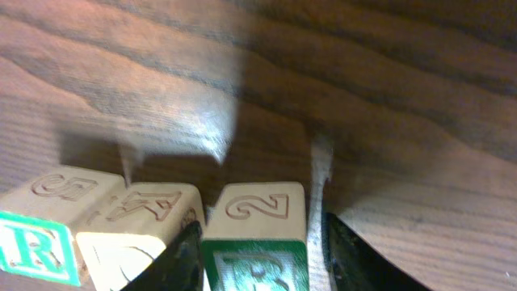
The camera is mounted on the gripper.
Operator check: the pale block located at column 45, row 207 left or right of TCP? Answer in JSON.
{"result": "left"}
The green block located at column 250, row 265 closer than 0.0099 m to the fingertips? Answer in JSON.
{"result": false}
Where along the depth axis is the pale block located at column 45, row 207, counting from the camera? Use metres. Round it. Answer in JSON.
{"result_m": 0.09}
